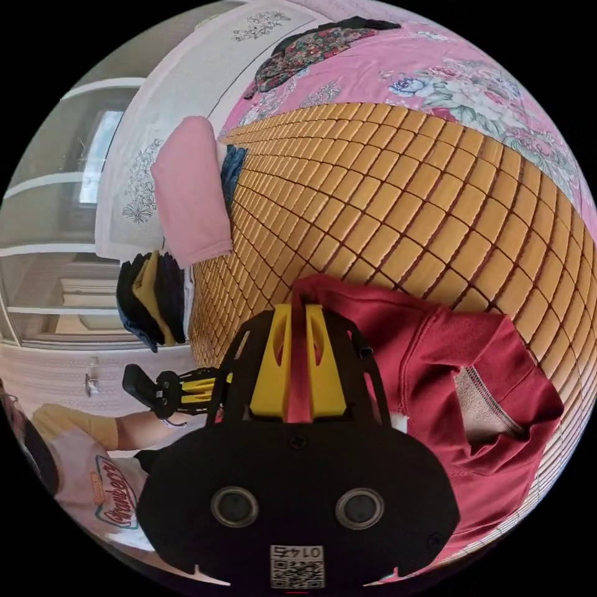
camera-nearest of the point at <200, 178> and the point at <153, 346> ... the point at <200, 178>
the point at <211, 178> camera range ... 0.267m
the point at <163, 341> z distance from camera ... 0.564m
